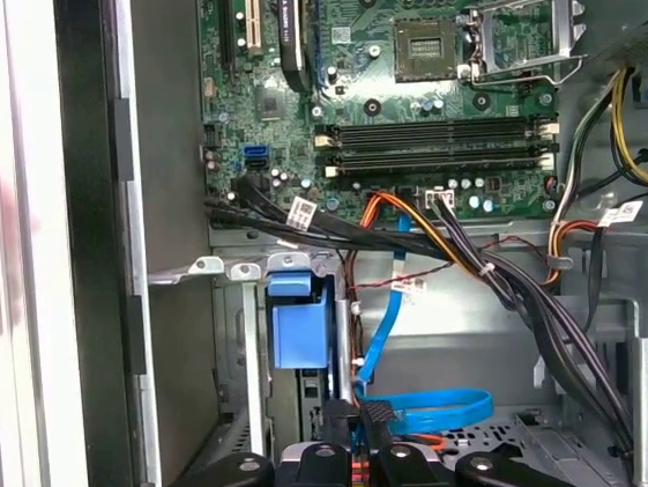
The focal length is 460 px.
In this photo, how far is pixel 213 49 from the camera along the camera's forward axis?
323 millimetres

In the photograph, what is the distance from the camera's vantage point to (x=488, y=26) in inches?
11.99

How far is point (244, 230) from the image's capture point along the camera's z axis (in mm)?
337

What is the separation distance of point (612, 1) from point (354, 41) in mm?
155

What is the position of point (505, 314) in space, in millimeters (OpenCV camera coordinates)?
(134, 52, 337)

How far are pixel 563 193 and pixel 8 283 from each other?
16.52 inches

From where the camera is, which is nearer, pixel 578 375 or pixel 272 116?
pixel 578 375

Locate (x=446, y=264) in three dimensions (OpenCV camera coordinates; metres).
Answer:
(0.076, 0.013, 0.283)

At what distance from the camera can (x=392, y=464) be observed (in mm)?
109

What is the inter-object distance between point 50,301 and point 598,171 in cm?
42.1

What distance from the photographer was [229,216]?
281 millimetres

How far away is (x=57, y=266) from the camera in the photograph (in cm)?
35.7

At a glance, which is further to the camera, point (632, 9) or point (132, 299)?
point (632, 9)

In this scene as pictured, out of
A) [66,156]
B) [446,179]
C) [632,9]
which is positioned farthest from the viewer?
[446,179]

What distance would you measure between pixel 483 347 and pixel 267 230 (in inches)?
7.33

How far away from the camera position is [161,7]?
0.248m

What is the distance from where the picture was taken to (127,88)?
0.176 meters

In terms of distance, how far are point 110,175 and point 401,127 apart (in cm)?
20.1

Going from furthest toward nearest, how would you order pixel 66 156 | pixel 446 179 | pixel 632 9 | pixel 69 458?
pixel 69 458
pixel 446 179
pixel 632 9
pixel 66 156

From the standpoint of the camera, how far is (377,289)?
0.341 meters

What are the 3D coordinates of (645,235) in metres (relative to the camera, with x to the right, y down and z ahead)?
(0.152, -0.004, 0.214)

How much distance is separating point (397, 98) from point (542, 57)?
0.313ft

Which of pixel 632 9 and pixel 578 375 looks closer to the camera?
pixel 578 375
